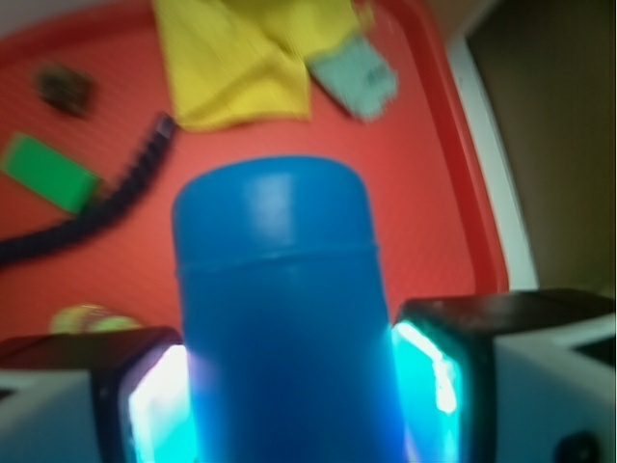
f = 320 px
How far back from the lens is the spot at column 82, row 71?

220mm

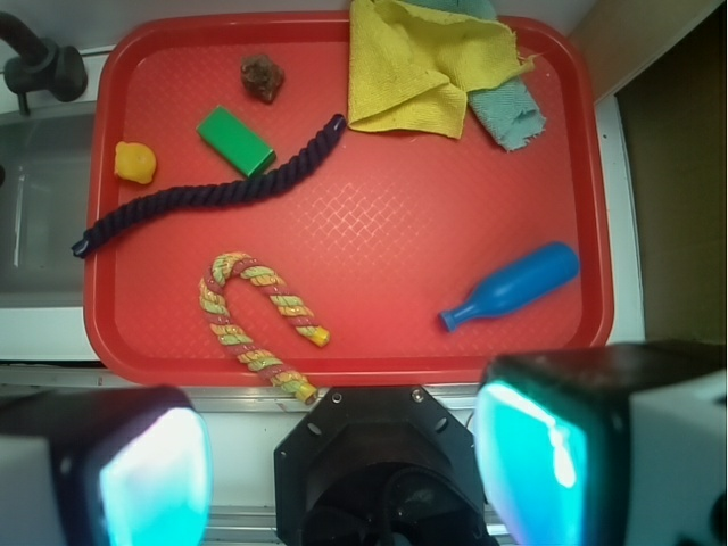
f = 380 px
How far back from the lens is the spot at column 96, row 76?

324mm

